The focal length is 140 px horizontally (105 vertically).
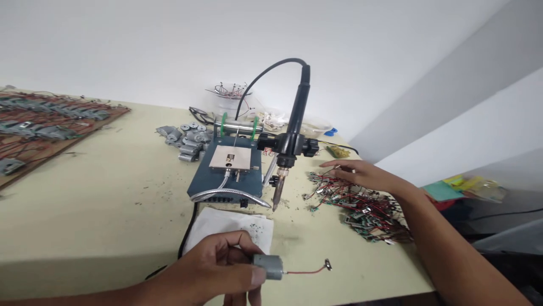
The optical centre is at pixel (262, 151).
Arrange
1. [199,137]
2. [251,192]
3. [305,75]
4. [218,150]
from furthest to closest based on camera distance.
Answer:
[199,137] → [218,150] → [251,192] → [305,75]

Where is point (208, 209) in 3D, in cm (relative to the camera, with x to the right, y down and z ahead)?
(-9.4, 13.6, 24.4)

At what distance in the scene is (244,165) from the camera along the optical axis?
230mm

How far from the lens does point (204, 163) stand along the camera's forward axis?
0.25 m

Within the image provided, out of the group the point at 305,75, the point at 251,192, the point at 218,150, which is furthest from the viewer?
the point at 218,150

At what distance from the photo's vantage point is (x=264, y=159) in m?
0.38

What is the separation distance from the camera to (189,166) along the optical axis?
0.32 metres

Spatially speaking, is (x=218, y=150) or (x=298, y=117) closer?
(x=298, y=117)

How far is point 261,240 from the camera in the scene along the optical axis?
218mm

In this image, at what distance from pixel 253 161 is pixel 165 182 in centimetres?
18.9

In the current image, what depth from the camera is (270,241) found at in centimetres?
21.9

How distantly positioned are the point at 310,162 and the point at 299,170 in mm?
59

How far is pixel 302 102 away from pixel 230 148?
0.16 meters

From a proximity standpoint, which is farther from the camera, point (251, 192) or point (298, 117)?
point (251, 192)

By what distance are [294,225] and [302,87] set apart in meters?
0.29

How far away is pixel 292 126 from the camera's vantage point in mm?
152

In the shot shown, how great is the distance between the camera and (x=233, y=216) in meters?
0.23

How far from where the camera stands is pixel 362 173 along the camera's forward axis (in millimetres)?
286

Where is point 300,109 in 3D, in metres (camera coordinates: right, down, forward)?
(0.042, -0.062, 0.151)

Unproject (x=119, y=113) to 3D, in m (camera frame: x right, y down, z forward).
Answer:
(-0.429, -0.152, 0.418)

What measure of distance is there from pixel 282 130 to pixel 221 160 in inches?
13.16

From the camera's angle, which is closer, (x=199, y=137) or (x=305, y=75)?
(x=305, y=75)

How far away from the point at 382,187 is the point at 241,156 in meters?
0.27
